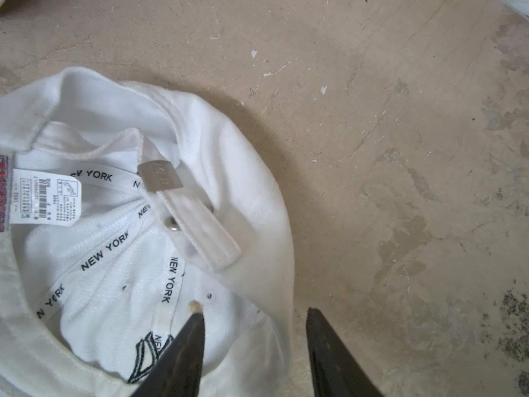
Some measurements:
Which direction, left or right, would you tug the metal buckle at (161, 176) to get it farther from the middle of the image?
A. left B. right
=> A. left
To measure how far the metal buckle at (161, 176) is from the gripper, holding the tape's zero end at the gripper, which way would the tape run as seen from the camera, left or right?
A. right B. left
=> B. left
